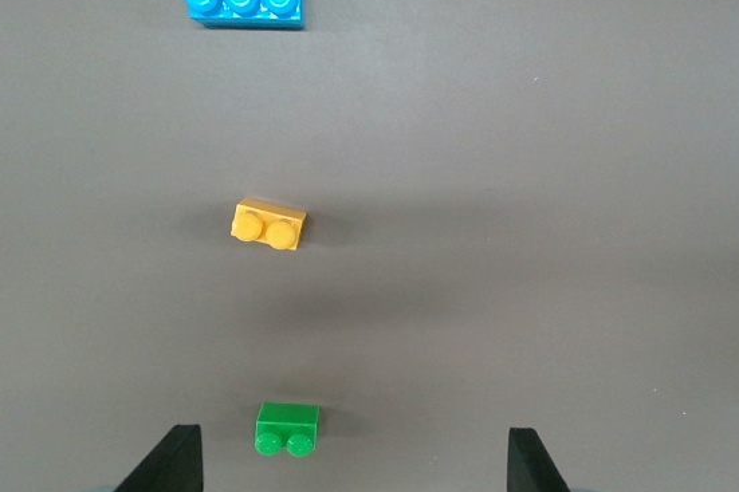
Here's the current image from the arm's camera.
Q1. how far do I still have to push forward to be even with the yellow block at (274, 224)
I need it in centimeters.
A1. 31.6 cm more.

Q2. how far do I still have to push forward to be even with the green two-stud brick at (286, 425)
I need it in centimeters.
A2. 36.1 cm more.

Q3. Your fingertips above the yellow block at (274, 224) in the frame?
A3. No.

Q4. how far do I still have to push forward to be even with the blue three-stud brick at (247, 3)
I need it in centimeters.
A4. 29.3 cm more.

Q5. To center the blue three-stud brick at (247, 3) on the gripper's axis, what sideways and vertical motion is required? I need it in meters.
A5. The gripper should go 0.111 m left and 0.240 m up.

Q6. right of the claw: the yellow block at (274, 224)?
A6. No.

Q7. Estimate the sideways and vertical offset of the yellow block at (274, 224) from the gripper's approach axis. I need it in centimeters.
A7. The alignment correction needed for the yellow block at (274, 224) in gripper coordinates is 9.6 cm left and 5.2 cm up.

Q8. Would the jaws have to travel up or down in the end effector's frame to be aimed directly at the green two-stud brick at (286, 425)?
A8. To aim directly at the green two-stud brick at (286, 425), the end effector must shift, in its own frame, down.

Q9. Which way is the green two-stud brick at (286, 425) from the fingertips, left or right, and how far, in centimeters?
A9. Close to 9.8 cm left.

